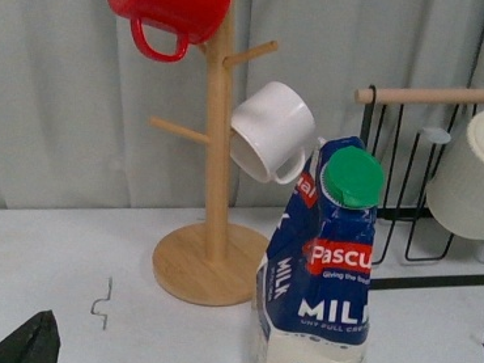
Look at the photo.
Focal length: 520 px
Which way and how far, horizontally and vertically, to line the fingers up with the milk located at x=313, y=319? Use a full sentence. Centering the claw on the milk located at x=313, y=319 means moving it 45 mm right and 126 mm down.
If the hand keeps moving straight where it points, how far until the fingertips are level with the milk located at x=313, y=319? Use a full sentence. Looking down the gripper's axis, the fingertips are behind the milk located at x=313, y=319 by 139 mm.
